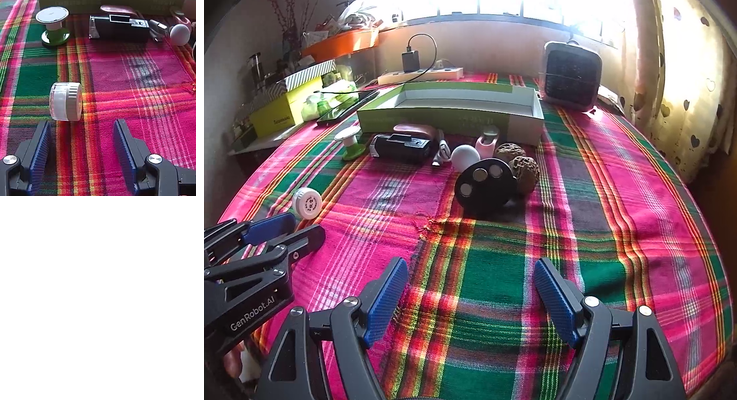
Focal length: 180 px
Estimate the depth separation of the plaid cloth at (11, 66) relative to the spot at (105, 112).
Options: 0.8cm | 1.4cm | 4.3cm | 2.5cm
2.5cm
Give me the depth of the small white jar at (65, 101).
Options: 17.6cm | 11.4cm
11.4cm
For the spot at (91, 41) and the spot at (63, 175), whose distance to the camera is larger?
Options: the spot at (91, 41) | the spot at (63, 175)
the spot at (91, 41)
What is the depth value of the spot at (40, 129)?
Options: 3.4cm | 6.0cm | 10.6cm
10.6cm
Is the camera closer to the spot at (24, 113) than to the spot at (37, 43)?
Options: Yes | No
Yes
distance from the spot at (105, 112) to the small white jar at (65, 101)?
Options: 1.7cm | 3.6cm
3.6cm
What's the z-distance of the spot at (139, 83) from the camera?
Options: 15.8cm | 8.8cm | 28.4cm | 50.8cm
15.8cm
